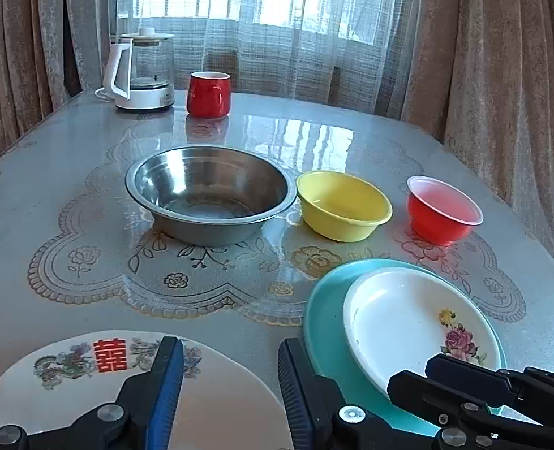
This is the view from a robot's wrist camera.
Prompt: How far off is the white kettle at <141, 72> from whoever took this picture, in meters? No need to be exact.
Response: 0.64

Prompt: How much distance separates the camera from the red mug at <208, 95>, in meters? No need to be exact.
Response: 0.64

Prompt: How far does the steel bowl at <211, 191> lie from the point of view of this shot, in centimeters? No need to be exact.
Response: 41

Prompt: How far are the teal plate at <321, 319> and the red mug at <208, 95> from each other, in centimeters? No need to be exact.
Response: 52

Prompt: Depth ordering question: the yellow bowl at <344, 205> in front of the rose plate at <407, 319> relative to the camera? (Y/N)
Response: N

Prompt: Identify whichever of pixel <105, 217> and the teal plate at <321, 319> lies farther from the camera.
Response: pixel <105, 217>

